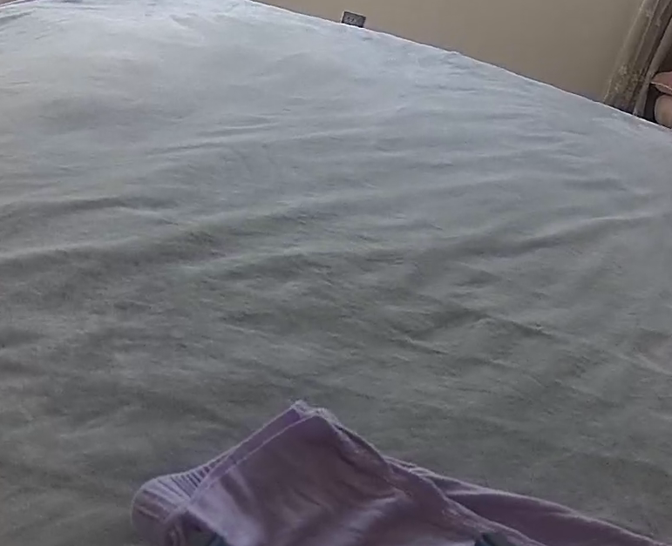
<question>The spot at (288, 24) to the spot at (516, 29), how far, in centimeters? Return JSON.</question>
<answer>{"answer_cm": 134.6}</answer>
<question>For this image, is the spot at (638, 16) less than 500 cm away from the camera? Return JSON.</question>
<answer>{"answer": true}</answer>
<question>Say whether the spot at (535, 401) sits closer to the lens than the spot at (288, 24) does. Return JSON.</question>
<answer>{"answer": true}</answer>
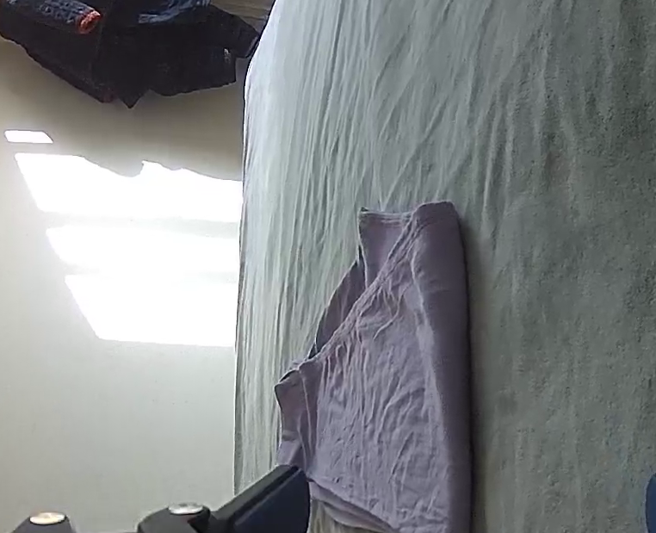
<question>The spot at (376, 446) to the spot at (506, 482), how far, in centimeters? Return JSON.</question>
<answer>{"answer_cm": 17.3}</answer>
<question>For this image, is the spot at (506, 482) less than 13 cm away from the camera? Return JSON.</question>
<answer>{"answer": false}</answer>
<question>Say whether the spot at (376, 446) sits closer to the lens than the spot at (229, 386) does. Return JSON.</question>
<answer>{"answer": true}</answer>
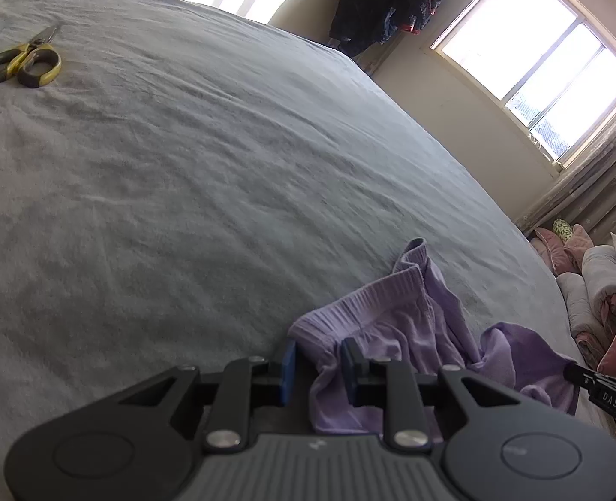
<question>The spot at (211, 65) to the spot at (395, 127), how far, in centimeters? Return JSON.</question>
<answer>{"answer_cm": 58.0}</answer>
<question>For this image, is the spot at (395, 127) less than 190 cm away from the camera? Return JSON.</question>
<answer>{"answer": true}</answer>
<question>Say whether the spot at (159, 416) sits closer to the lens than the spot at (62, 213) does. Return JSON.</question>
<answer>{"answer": true}</answer>
